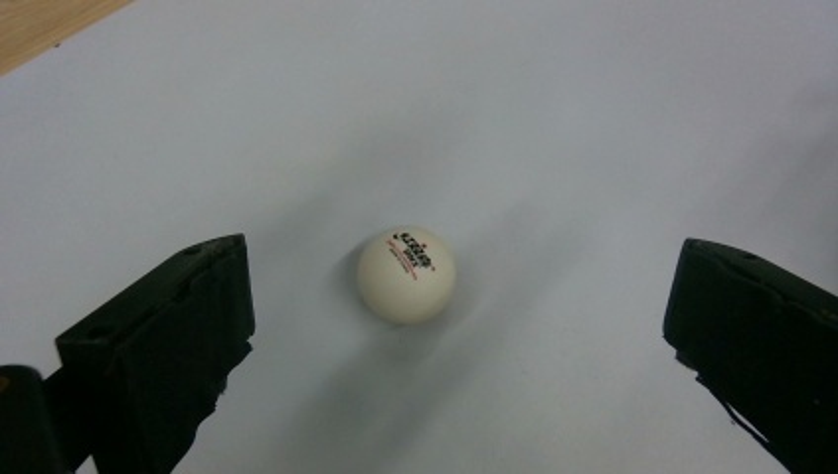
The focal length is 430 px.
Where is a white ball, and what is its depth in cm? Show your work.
Pixel: (404, 273)
Edge pixels: (356, 275), (455, 275)
Span in the image = 455 - 356 = 99 px
Physical span ≈ 3.9 cm
Distance = focal length · physical span / span in the image = 430 · 3.9 / 99 = 16.9 cm
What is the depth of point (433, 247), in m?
0.165
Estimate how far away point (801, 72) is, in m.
0.248
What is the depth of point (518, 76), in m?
0.235
